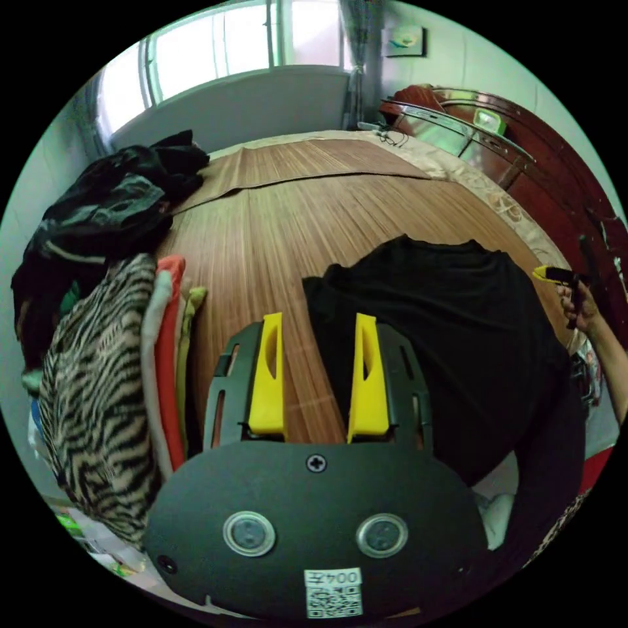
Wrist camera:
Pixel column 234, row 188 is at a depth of 44 cm.
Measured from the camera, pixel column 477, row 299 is 25 cm away.
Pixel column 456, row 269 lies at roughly 29 cm from the camera.
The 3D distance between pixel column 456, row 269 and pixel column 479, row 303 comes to 8 cm.
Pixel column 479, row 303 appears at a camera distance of 25 cm.
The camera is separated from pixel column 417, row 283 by 27 cm.
